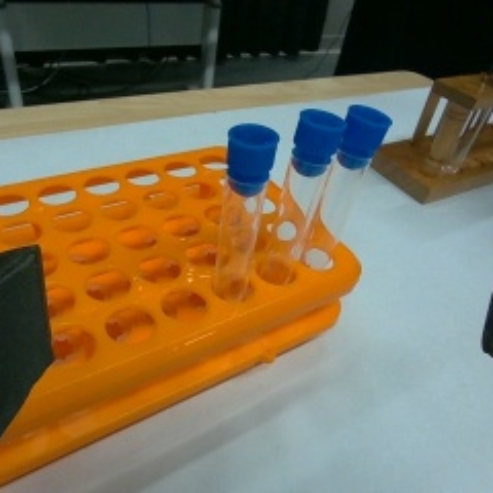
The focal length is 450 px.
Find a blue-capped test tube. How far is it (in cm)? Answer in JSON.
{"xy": [251, 138], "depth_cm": 14.4}
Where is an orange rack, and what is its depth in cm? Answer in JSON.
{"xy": [153, 339], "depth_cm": 15.8}
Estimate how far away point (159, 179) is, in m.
0.260
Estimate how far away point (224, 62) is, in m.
2.380
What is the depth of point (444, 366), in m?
0.227
